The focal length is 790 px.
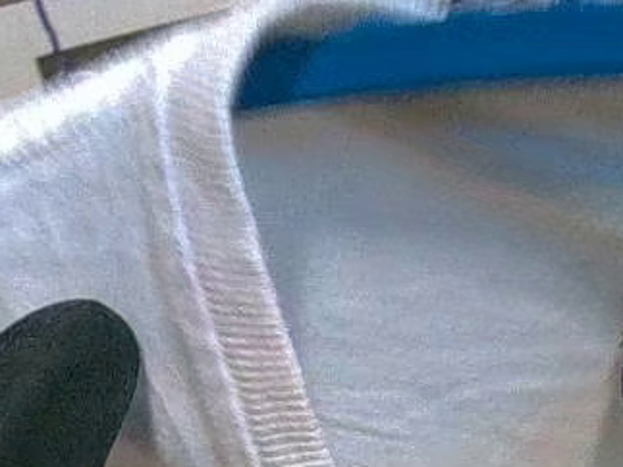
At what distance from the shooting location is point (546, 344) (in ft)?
0.340

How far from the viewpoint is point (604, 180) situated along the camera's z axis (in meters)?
0.098

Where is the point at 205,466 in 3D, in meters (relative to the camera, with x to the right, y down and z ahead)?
(-0.013, 0.029, 0.097)

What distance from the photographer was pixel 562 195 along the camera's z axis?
0.101 meters

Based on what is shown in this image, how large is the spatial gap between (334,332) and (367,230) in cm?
1.6

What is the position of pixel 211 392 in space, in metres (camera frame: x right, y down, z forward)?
(-0.012, 0.019, 0.093)

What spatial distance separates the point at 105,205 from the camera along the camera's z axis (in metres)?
0.101

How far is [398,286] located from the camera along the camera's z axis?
11.1 centimetres

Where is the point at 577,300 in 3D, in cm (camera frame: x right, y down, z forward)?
(3.5, 0.9, 10.2)

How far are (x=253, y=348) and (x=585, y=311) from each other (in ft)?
0.145

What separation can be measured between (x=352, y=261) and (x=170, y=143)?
34 mm

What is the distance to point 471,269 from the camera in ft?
0.353

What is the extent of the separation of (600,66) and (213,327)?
2.00 inches

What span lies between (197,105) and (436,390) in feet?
0.168

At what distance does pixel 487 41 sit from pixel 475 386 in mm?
48

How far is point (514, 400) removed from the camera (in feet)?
0.349

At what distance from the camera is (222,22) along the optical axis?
95 mm

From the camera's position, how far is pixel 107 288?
102 mm
